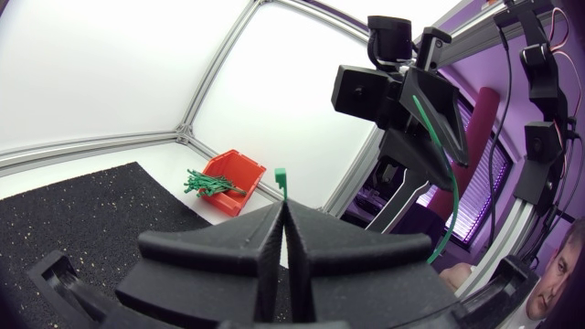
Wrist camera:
In this image, the depth of pixel <367, 145> is roughly 29.3 inches.
In this image, the depth of pixel <233, 203> is roughly 20.6 inches.
In this image, the depth of pixel <274, 139> is roughly 32.3 inches.
In this image, the depth of pixel <242, 252> is roughly 1.5 inches.
